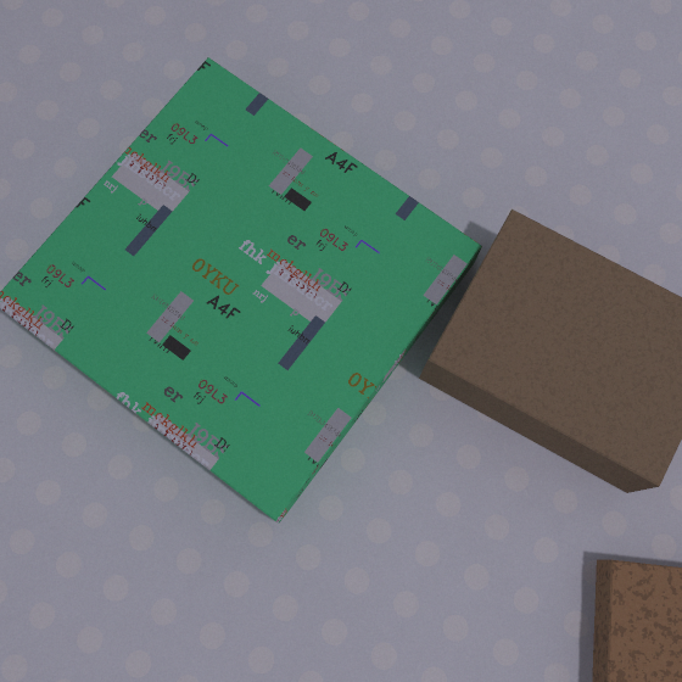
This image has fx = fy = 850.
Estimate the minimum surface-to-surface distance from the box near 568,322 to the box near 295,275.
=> Approximately 4 mm
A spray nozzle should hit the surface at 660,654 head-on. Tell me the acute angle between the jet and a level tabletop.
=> Approximately 90°
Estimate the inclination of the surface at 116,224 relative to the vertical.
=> Approximately 90°
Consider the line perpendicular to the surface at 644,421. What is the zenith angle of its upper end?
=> Approximately 0°
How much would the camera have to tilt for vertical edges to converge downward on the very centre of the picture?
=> Approximately 14°
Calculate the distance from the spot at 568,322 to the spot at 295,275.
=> Approximately 144 mm
